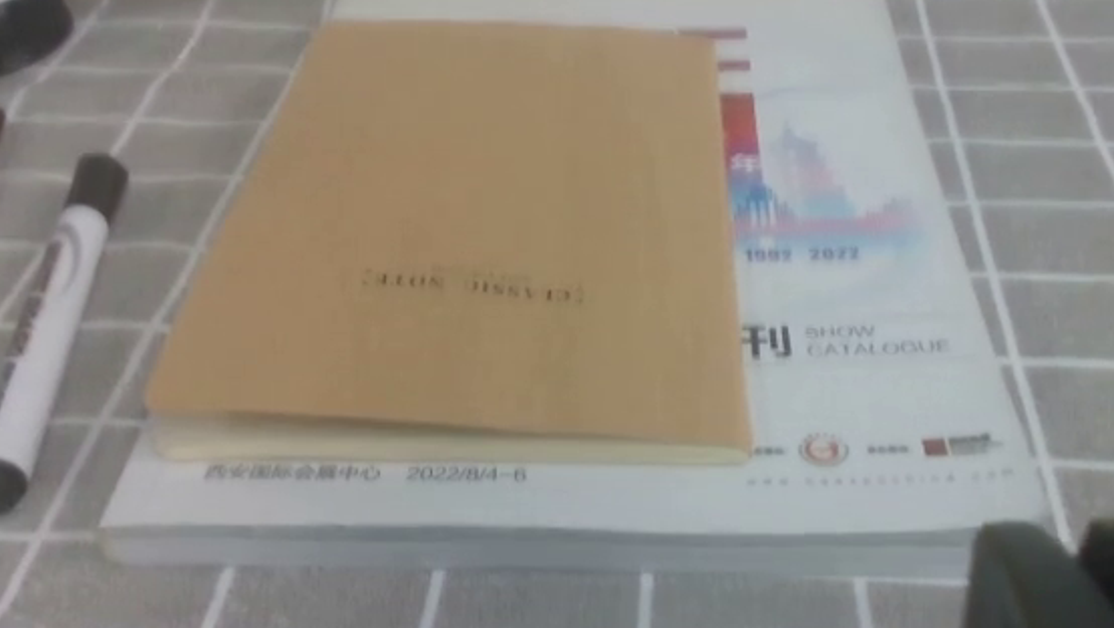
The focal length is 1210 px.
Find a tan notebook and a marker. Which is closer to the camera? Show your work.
Tan notebook: at (471, 260), depth ≈ 33.2 cm
Marker: at (5, 445), depth ≈ 29.9 cm
Comparison: 29.9 < 33.2
Closer to the camera: marker
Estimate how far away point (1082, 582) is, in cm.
10.1
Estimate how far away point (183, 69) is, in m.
0.471
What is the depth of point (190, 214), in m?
0.395
